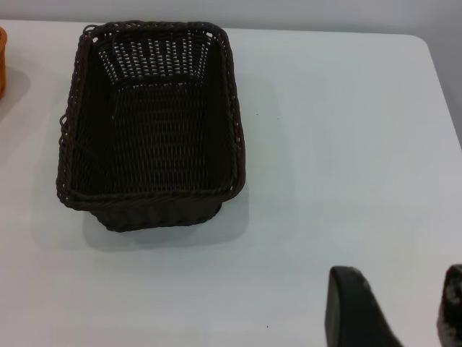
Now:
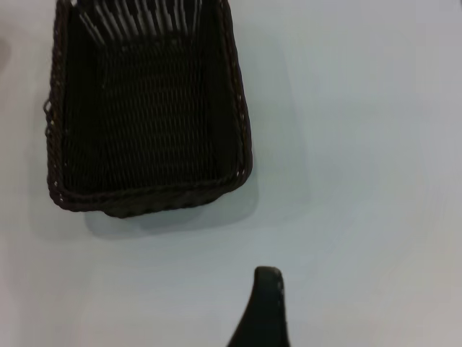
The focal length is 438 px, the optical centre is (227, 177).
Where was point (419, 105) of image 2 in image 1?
[399, 149]
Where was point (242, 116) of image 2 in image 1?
[238, 138]
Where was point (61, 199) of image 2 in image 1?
[67, 198]
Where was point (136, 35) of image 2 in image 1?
[147, 75]
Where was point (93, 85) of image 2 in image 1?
[104, 113]
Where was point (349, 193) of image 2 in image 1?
[333, 221]
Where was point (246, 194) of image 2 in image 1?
[238, 216]
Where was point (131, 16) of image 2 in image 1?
[144, 58]
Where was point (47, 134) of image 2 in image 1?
[60, 142]
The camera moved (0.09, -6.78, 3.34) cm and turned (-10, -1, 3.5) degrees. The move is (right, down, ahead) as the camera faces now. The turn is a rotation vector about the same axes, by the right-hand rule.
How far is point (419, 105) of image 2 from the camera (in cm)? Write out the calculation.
Same point in image 1: (399, 149)
Lens distortion: small
With the camera's turn undone = (399, 149) rotated by (10, 1, -3.5) degrees = (409, 59)
Parallax in y = 59 - 105 = -46 px
Pixels from centre = 59 - 177 = -118 px
Depth = (focal length · move down - pixels from centre · move ahead) / parallax = (438 · (-6.78) - (-118) · 3.34) / (-46) = (-2969.64 - (-394.12)) / (-46) = -2575.52 / (-46) = 56.0 cm
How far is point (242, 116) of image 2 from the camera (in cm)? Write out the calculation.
Same point in image 1: (238, 138)
Lens distortion: small
With the camera's turn undone = (238, 138) rotated by (10, 1, -3.5) degrees = (241, 58)
Parallax in y = 58 - 116 = -58 px
Pixels from centre = 58 - 177 = -119 px
Depth = (focal length · move down - pixels from centre · move ahead) / parallax = (438 · (-6.78) - (-119) · 3.34) / (-58) = (-2969.64 - (-397.46)) / (-58) = -2572.18 / (-58) = 44.3 cm
